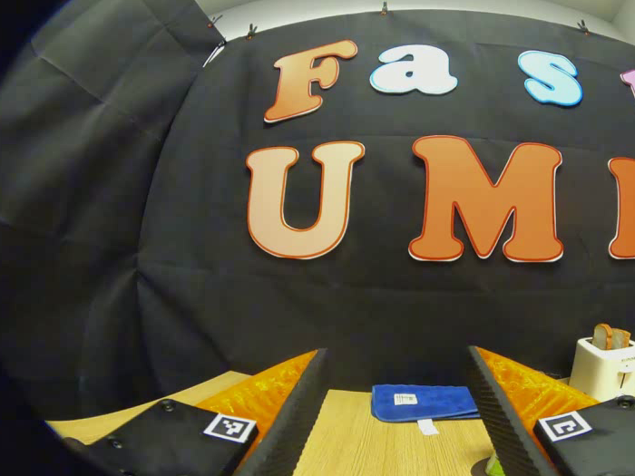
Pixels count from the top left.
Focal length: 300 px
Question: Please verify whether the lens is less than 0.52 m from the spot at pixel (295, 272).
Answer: No

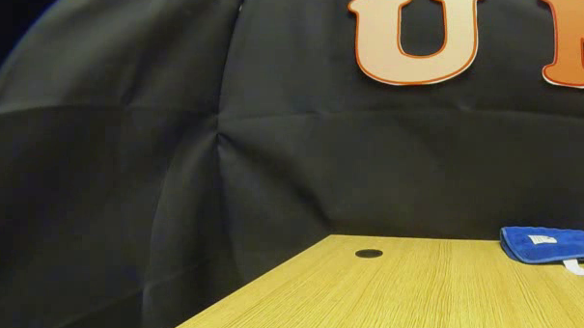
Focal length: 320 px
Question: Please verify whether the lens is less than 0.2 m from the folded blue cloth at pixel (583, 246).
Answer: No

